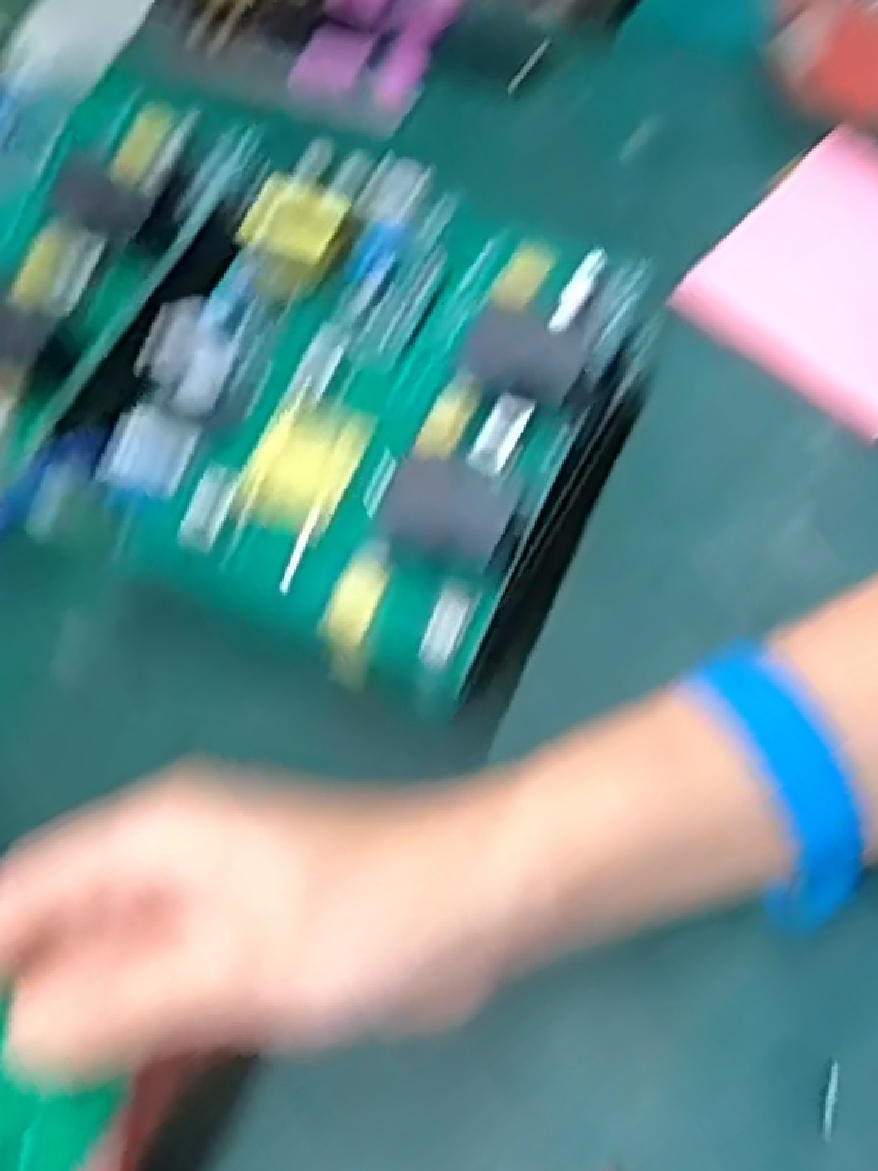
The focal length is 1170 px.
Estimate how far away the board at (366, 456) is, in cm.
31.8
